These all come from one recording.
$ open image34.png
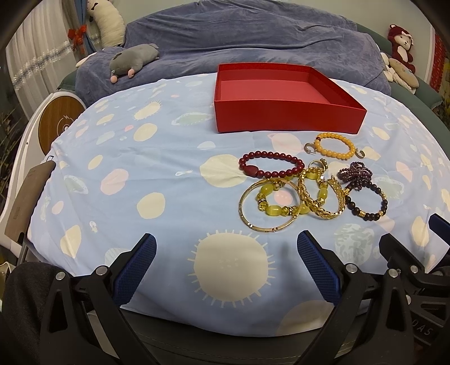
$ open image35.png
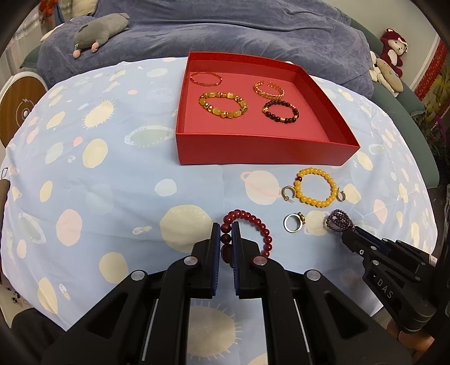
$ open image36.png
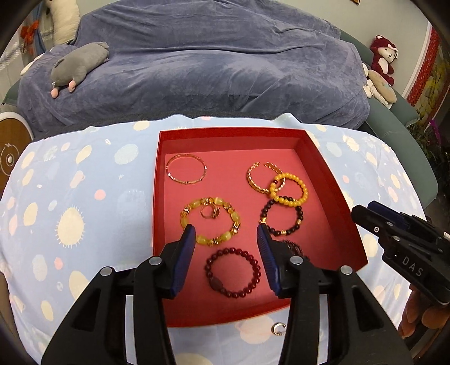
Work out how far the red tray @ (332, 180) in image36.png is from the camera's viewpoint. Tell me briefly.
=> 0.220 m from the camera.
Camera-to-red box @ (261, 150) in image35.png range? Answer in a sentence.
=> It's 0.180 m away.
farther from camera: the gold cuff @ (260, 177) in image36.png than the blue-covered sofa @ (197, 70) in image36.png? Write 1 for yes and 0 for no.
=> 0
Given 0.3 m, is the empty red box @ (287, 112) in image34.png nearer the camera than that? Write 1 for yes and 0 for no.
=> 1
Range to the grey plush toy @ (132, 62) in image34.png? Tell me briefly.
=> About 0.768 m.
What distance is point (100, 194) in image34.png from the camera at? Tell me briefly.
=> Maybe 0.186 m.
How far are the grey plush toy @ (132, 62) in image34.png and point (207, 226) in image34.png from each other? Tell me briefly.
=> Close to 1.147 m.
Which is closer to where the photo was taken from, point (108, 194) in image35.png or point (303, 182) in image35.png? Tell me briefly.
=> point (108, 194) in image35.png
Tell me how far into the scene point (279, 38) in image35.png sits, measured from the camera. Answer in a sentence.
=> The depth is 0.754 m.
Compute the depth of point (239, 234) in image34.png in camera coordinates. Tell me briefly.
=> Depth: 0.145 m.
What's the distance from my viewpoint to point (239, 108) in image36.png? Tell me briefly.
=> 0.759 m or so.
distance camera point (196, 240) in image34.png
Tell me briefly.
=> Roughly 0.144 m.
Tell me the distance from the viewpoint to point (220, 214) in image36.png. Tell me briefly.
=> Close to 0.220 m.
